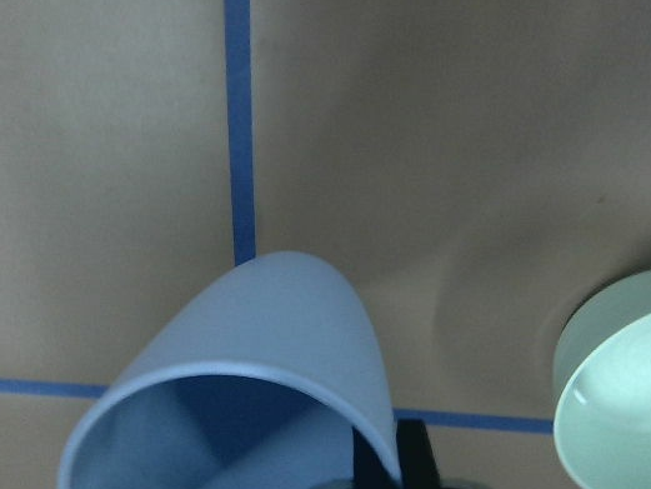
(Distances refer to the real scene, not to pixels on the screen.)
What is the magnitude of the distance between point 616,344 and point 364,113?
6.36 inches

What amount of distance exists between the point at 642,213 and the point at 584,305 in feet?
0.16

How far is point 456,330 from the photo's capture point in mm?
275

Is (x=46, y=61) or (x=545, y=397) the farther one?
(x=545, y=397)

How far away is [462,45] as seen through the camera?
22.0 cm

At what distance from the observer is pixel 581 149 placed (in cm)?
23.3

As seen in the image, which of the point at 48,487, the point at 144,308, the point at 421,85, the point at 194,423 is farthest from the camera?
the point at 48,487

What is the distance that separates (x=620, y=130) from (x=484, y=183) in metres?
0.06

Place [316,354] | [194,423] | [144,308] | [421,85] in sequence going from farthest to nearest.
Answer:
[144,308]
[421,85]
[194,423]
[316,354]

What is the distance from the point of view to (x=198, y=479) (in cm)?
18.0

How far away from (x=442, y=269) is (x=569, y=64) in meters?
0.10

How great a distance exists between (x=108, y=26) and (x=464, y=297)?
0.619ft

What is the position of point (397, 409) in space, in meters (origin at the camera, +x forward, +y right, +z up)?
(0.299, 0.038, -0.086)

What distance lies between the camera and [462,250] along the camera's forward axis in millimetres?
257

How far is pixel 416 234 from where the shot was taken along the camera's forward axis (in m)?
0.26

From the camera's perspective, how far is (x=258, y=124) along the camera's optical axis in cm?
24.0

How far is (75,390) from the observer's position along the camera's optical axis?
31.2 centimetres

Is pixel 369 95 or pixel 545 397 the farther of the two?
pixel 545 397

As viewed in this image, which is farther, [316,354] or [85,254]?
[85,254]

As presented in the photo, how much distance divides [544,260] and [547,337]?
0.04 meters

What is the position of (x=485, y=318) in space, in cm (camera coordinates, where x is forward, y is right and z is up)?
(27.1, 7.5, -3.5)

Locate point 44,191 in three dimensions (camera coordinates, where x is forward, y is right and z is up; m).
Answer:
(0.263, -0.125, 0.023)

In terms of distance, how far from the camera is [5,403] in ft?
1.05
